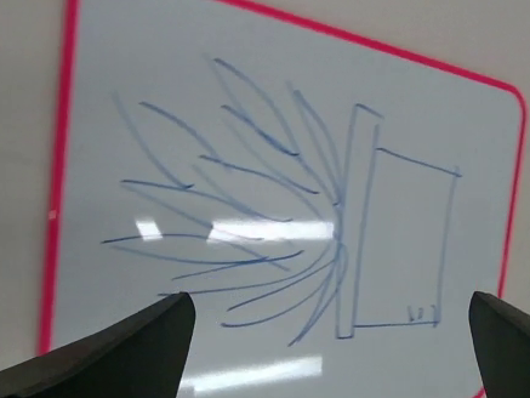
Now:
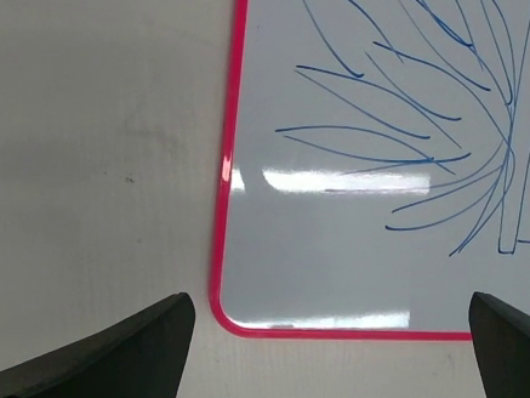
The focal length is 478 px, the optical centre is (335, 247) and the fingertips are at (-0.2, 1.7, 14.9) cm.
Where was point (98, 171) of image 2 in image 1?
out of view
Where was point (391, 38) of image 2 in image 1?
[218, 151]
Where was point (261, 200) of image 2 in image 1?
[88, 309]
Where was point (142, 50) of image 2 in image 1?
out of view
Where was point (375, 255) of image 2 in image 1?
[213, 352]
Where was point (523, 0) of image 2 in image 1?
[342, 115]
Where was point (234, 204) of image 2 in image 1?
[60, 315]
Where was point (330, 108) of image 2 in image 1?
[159, 218]
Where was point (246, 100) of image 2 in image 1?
[71, 214]
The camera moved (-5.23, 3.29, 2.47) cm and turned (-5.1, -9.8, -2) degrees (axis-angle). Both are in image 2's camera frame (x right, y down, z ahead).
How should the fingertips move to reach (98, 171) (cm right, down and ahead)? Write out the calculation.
In image 1: out of view, so can't triangulate
Depth ≈ 24.6 cm
Right of the camera = (x − centre x) × depth ÷ focal length = (98 − 335) × 24.6 ÷ 478 = -12.2 cm
Down from the camera = (y − centre y) × depth ÷ focal length = (171 − 247) × 24.6 ÷ 478 = -3.9 cm
Offset = (right, down, depth) − fingertips = (-12.2, -3.9, 24.6) − (-0.2, 1.7, 14.9) = (-12.0, -5.6, 9.7) cm
Between the fingers? no
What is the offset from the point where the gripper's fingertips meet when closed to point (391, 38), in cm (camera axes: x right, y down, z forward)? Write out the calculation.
In image 1: (218, 151)
Lens distortion: small
Without the rotation = (218, 151) rotated by (5.1, 9.8, 2) degrees = (304, 106)
Disparity in x = 304 − 391 = -87 px
Pixels from centre = 304 − 335 = -31 px
Depth = (focal length × move right − pixels from centre × move ahead) ÷ disparity = (478 × (-5.23) − (-31) × 2.47) ÷ (-87) = (-2499.94 − (-76.57)) ÷ (-87) = -2423.37 ÷ (-87) = 27.9 cm
Right of the camera ≈ 3.3 cm
Down from the camera ≈ -12.3 cm
Offset = (right, down, depth) − fingertips = (3.3, -12.3, 27.9) − (-0.2, 1.7, 14.9) = (3.5, -14.0, 13.0) cm
Between the fingers? no
